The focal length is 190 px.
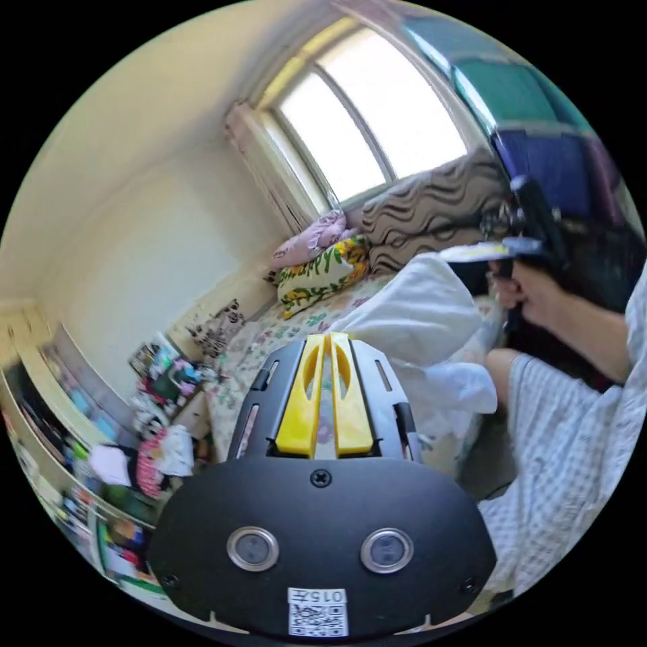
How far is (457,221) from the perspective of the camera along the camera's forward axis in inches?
31.72

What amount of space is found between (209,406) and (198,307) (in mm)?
1234

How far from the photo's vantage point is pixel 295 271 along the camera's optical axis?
67.85 inches

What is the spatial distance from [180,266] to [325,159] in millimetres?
1995

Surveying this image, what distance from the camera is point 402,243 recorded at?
1.159m

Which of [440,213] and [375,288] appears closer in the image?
[440,213]

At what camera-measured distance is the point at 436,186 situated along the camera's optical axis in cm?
75.6

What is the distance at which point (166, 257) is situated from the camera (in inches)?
64.28

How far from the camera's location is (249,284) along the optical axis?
2164 millimetres

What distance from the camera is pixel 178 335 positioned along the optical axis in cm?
174.5

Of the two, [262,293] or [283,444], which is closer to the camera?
[283,444]

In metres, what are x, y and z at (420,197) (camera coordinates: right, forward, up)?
(0.561, 0.865, 0.778)

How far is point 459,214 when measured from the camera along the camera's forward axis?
769mm

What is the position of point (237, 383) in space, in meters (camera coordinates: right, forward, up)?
(-0.617, 1.222, -0.378)

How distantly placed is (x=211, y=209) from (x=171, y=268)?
2.856ft

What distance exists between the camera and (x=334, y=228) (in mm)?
1449

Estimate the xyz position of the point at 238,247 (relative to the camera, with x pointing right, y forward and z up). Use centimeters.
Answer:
(-108.2, 210.3, 103.1)

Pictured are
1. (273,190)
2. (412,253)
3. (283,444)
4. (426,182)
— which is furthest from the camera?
(273,190)

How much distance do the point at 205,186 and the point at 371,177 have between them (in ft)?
6.592

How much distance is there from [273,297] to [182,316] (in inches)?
44.54

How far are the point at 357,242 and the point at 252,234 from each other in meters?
1.485

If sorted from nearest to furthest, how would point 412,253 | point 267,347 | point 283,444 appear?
1. point 283,444
2. point 412,253
3. point 267,347

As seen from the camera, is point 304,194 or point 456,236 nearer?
point 456,236
